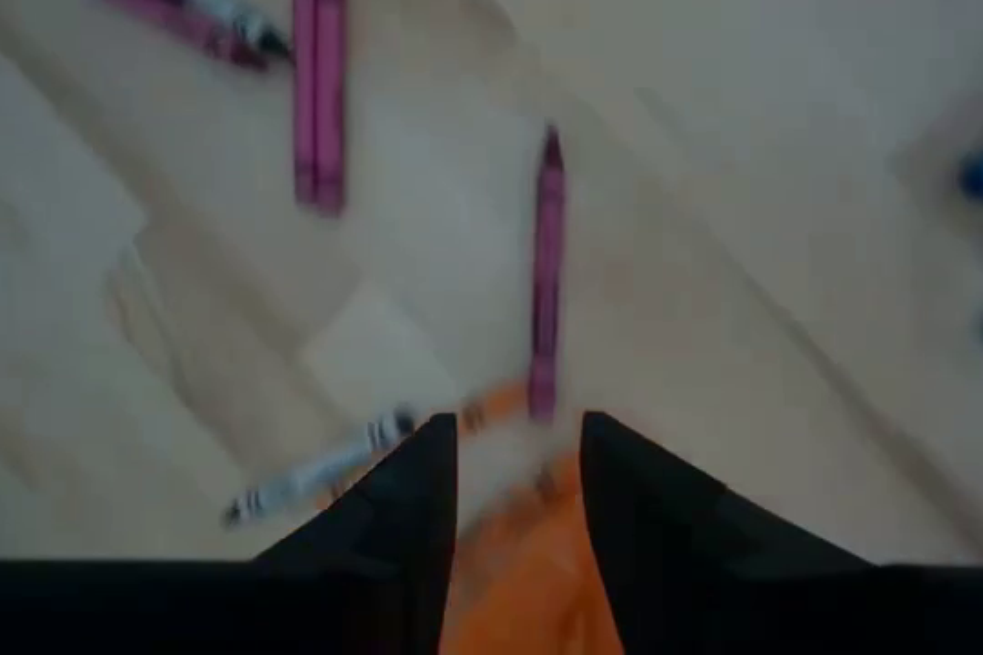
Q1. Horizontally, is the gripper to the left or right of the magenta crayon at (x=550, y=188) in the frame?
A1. left

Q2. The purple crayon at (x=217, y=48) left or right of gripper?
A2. left

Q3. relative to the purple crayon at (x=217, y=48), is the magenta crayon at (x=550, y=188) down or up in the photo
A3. down

